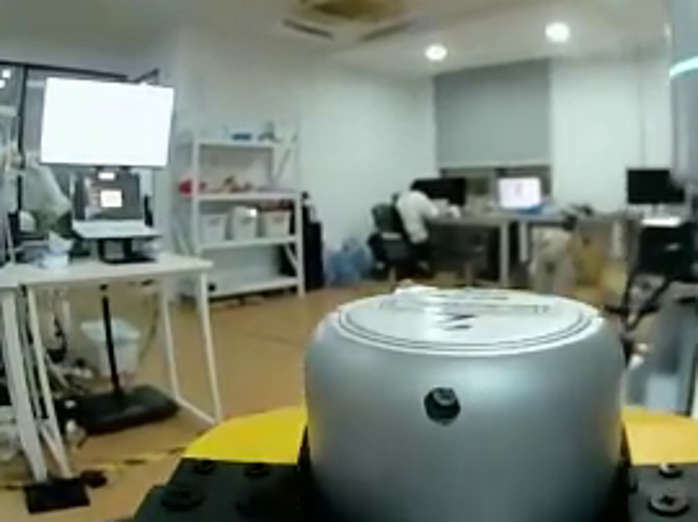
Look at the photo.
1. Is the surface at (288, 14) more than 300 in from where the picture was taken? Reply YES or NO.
NO.
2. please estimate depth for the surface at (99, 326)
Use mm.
2875 mm.
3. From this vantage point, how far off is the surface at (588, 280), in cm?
375.9 cm.
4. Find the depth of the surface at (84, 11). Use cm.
415.1 cm.
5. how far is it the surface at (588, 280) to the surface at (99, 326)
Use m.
3.291 m.
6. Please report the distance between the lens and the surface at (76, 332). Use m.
2.828 m.
